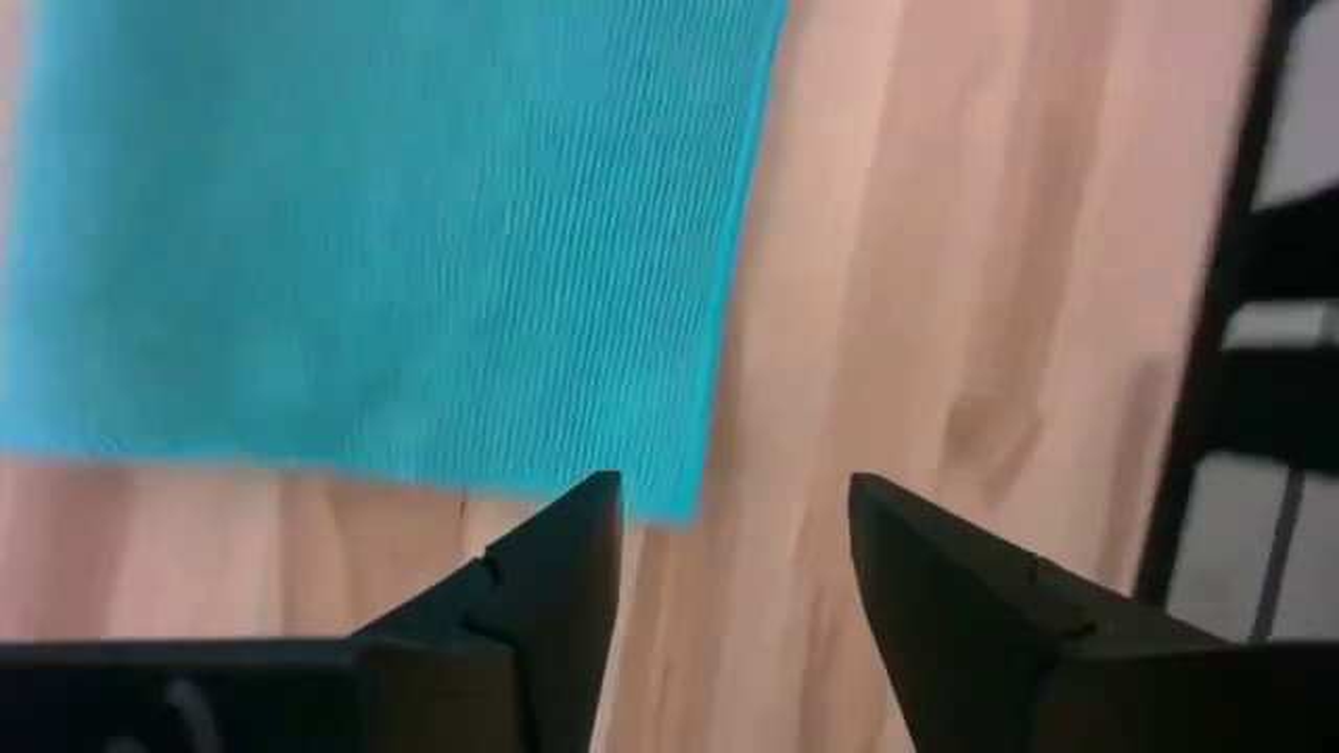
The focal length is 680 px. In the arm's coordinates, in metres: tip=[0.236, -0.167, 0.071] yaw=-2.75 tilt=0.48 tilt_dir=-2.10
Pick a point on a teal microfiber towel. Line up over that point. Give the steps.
Teal microfiber towel: pixel (379, 208)
Spot straight below the gripper: (618, 444)
Error right in the image: about -0.053 m
Error up in the image: about 0.055 m
Image right, in the arm's axes = (cos(yaw), sin(yaw)) = (cos(-2.75), sin(-2.75)) = (-0.924, -0.382)
Image up, in the arm's axes = (-sin(yaw), cos(yaw)) = (0.382, -0.924)
Move = error right * image right + error up * image up = -0.053 * (-0.924, -0.382) + 0.055 * (0.382, -0.924) = (0.070, -0.031) m
New position = tip + move = (0.236, -0.167) + (0.070, -0.031) = (0.306, -0.198) m
Distance to move = sqrt(0.070^2 + (-0.031)^2) = 0.077 m
Lined up before moving (within 0.02 m)? 0.077 >= 0.02, so no
